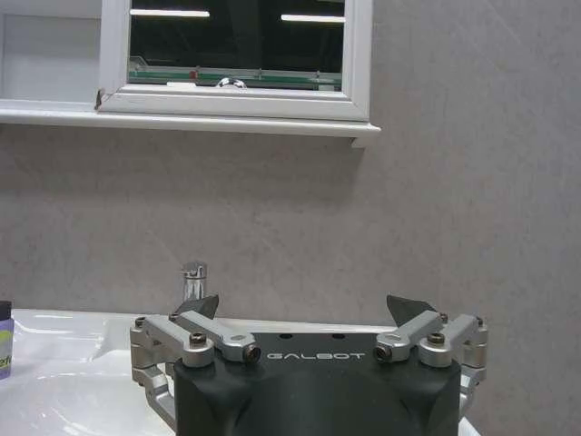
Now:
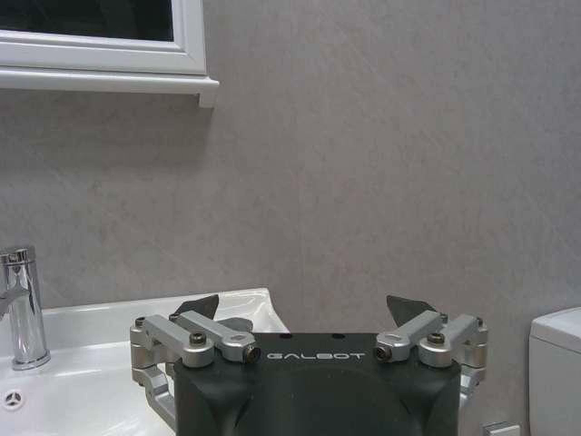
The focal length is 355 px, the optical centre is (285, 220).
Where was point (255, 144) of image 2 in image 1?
[401, 185]
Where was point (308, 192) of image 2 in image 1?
[451, 235]
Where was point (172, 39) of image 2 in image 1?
[340, 89]
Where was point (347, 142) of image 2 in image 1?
[498, 186]
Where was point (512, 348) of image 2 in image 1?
out of view
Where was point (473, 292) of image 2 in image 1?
out of view
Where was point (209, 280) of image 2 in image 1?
[344, 311]
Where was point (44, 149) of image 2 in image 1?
[218, 180]
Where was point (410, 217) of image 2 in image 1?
[567, 272]
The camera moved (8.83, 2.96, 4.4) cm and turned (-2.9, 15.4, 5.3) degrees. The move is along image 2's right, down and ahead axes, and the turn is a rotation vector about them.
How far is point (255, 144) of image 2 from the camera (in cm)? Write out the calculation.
In image 1: (401, 185)
Lens distortion: small
Without the rotation = (401, 185) rotated by (2.9, -15.4, -5.3) degrees = (298, 163)
Shift in x = 298 - 255 = 43 px
Pixels from centre = 298 - 285 = 13 px
Depth = (focal length * move right - pixels from centre * move ahead) / shift = (355 * 8.83 - 13 * 4.4) / 43 = (3134.65 - 57.2) / 43 = 3077.45 / 43 = 71.6 cm
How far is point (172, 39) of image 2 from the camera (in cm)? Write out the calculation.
In image 1: (340, 89)
Lens distortion: small
Without the rotation = (340, 89) rotated by (2.9, -15.4, -5.3) degrees = (231, 68)
Shift in x = 231 - 172 = 59 px
Pixels from centre = 231 - 285 = -54 px
Depth = (focal length * move right - pixels from centre * move ahead) / shift = (355 * 8.83 - (-54) * 4.4) / 59 = (3134.65 - (-237.6)) / 59 = 3372.25 / 59 = 57.2 cm
